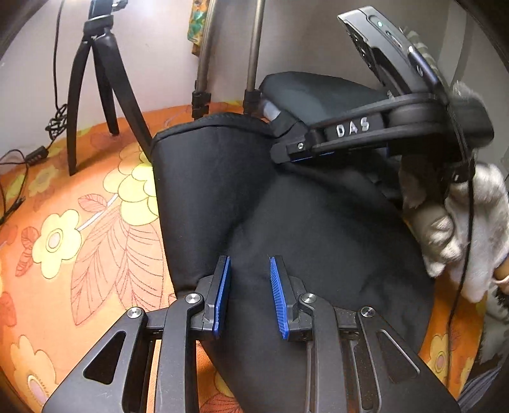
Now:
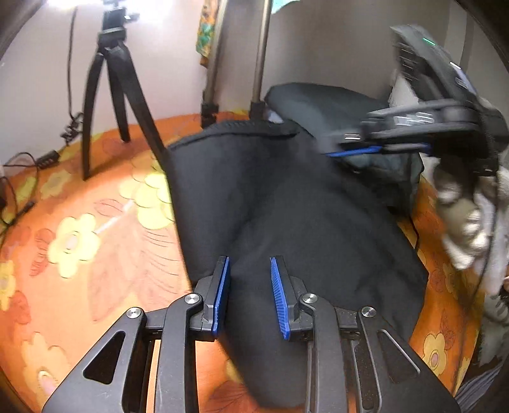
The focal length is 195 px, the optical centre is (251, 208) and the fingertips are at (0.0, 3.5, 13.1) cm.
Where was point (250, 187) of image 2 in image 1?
[244, 181]
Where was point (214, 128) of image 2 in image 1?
[205, 119]
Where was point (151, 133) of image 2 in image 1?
[138, 125]
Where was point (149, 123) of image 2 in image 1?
[137, 114]
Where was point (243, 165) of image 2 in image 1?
[235, 158]
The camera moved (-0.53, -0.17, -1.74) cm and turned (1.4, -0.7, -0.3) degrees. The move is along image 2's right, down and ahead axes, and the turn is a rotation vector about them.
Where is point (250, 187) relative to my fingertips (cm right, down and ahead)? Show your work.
Match in image 1: (244, 181)
Lens distortion: small
With the camera's turn undone = (244, 181) rotated by (-1.4, 0.7, 0.3) degrees = (247, 186)
Disparity in x = 247 - 250 = -3 px, too small to triangulate
Depth by eye ~ 16.2 cm
Right of the camera = (x - centre x) * depth / focal length = (250 - 251) * 16.2 / 195 = -0.1 cm
Down from the camera = (y - centre y) * depth / focal length = (187 - 208) * 16.2 / 195 = -1.7 cm
Offset = (right, down, depth) - fingertips = (-0.1, -1.7, 16.2) - (0.0, 3.5, 13.1) = (-0.1, -5.2, 3.1) cm
Would closing now pinch that exact spot? no
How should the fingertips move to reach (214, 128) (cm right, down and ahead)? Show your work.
Match in image 1: (205, 119)
Lens distortion: small
With the camera's turn undone = (205, 119) rotated by (-1.4, 0.7, 0.3) degrees = (208, 125)
Disparity in x = 208 - 214 = -6 px, too small to triangulate
Depth by eye ~ 18.4 cm
Right of the camera ~ -3.7 cm
Down from the camera ~ -8.2 cm
Offset = (right, down, depth) - fingertips = (-3.7, -8.2, 18.4) - (0.0, 3.5, 13.1) = (-3.7, -11.7, 5.3) cm
Would closing now pinch that exact spot? no
